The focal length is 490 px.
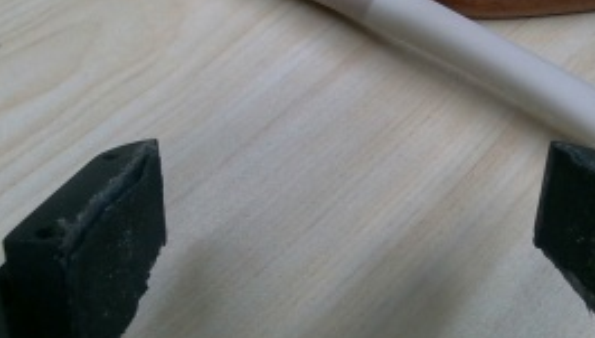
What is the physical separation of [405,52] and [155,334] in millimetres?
103

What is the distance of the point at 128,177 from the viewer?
0.081 meters

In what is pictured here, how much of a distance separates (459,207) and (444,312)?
0.027 meters

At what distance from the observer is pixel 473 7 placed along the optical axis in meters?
0.145

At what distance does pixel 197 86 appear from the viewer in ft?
0.451

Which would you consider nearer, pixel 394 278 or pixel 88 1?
pixel 394 278

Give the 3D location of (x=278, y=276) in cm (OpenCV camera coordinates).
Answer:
(-0.4, 2.5, 11.7)

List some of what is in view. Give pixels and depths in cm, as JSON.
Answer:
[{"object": "white ladle", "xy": [461, 50], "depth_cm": 13.0}]

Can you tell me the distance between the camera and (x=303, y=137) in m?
0.132

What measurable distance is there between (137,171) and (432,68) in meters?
0.096

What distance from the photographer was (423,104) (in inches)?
5.47

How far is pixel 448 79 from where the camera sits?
0.469ft

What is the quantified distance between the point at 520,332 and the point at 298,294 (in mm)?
52

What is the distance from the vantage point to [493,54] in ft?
0.418

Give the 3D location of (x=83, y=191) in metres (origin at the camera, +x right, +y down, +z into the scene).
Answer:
(-0.032, 0.003, 0.075)

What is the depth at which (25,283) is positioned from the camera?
0.065 metres

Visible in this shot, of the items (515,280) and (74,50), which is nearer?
(515,280)
